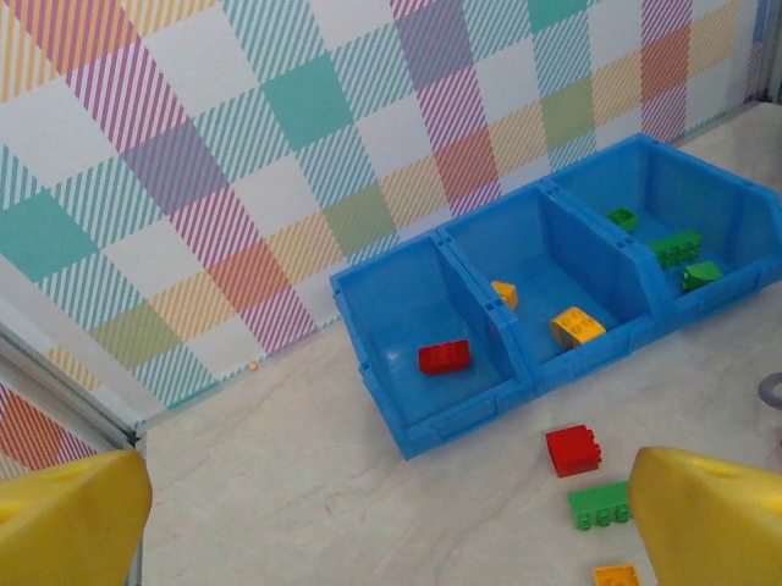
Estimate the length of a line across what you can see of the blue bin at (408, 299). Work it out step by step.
Physical size ≈ 15.4 cm
Edge pixels: (361, 372), (497, 309)
Size in pixels = √((497 − 361)² + (372 − 309)²) = 150 px
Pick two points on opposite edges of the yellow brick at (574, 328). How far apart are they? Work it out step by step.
Physical size ≈ 4.5 cm
Edge pixels: (557, 340), (591, 318)
Size in pixels = √((591 − 557)² + (340 − 318)²) = 40 px
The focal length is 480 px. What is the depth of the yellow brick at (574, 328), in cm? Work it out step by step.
Depth = focal length × physical size ÷ size in pixels = 480 × 4.5 ÷ 40 = 54.0 cm
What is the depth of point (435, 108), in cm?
63.4
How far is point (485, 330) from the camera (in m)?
0.539
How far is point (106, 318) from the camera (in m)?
0.626
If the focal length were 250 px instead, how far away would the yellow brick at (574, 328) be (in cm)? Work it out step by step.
Depth = focal length × physical size ÷ size in pixels = 250 × 4.5 ÷ 40 = 28.1 cm
